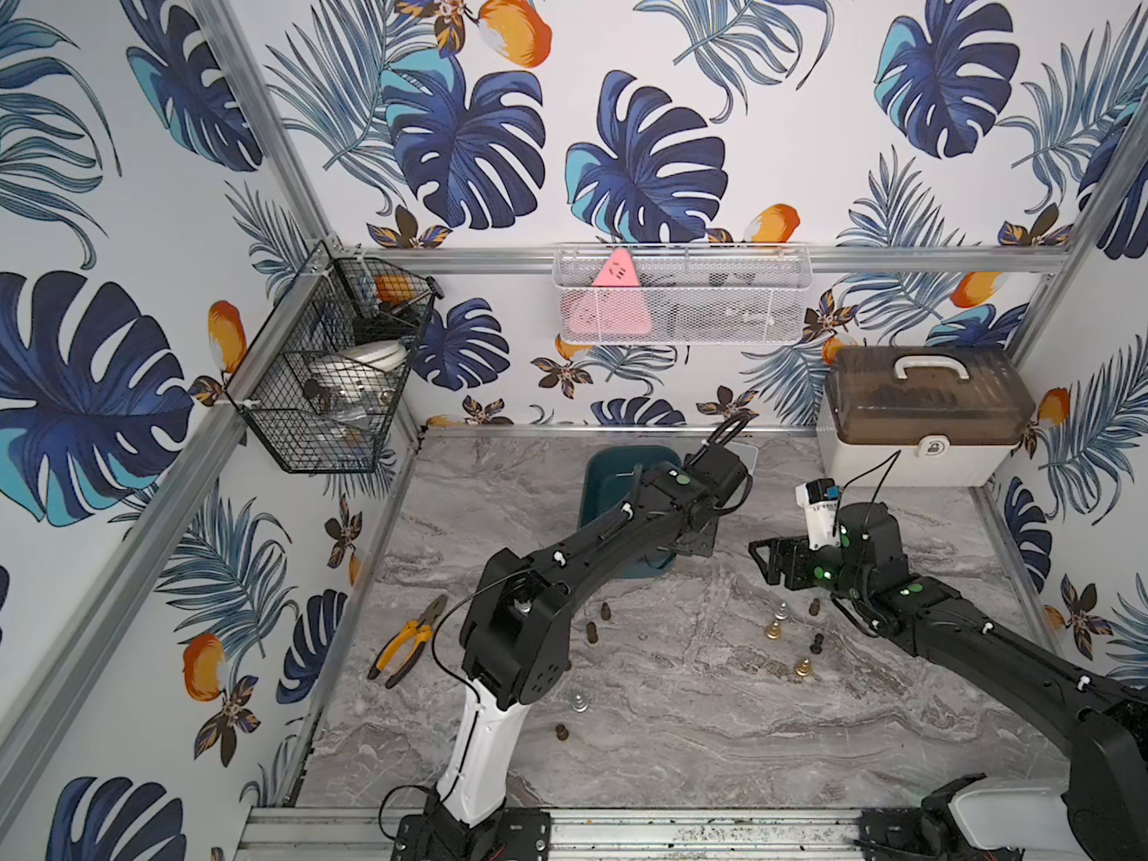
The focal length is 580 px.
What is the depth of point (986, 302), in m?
1.038
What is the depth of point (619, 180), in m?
0.869
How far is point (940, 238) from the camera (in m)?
0.943
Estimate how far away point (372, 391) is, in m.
0.844
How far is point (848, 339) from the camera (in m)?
1.107
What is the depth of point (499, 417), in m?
1.279
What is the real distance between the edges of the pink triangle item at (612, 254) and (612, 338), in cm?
12.6
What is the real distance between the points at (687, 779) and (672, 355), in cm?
74.3
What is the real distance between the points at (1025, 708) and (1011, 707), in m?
0.020
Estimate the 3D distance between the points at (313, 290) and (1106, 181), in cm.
118.2
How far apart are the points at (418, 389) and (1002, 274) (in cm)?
110.9
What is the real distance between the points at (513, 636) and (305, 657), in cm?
57.2
